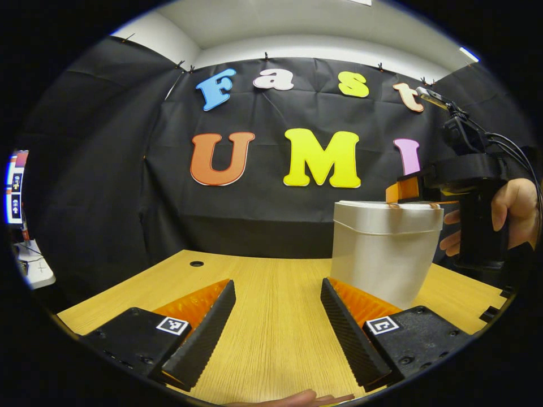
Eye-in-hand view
- Need to know the nearer one: the wooden desktop at pixel (273, 316) or the garbage bin at pixel (386, 255).
- The garbage bin.
- Need to know the nearer one: point (200, 301) or point (216, 101).
- Point (200, 301).
- Need to know the nearer one: point (314, 215) or point (211, 118).
- Point (314, 215).
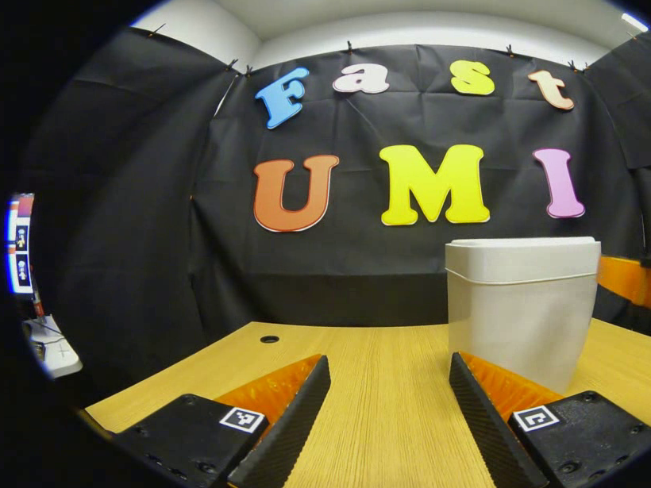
- Need to know the nearer one: the wooden table at pixel (382, 382) or the white desktop garbage bin at pixel (521, 301).
- The white desktop garbage bin.
- Need to know the nearer one: point (351, 378) or point (417, 212).
- Point (351, 378).
- Need to know the nearer one: point (533, 290) or point (393, 226).
- Point (533, 290).
